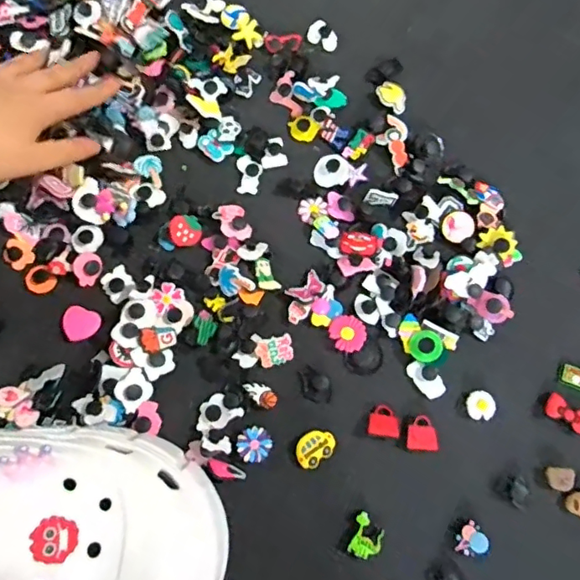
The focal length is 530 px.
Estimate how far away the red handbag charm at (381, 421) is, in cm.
38.6
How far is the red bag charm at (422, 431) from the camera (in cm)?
38.5
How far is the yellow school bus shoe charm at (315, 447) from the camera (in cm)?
38.1
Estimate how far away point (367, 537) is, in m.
0.364
